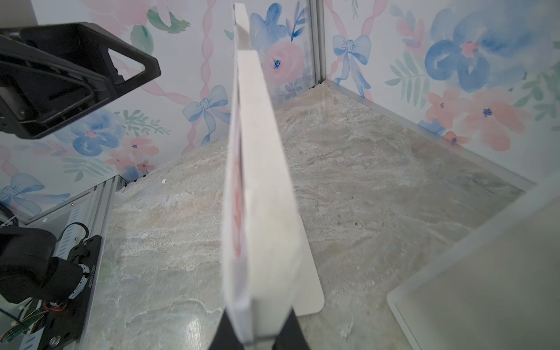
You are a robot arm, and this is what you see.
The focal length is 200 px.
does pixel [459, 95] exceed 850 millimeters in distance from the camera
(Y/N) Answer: N
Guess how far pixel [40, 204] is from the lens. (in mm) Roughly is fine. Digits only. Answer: 576
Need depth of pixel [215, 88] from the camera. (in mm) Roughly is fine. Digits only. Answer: 578
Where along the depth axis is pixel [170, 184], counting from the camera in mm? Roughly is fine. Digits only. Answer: 517
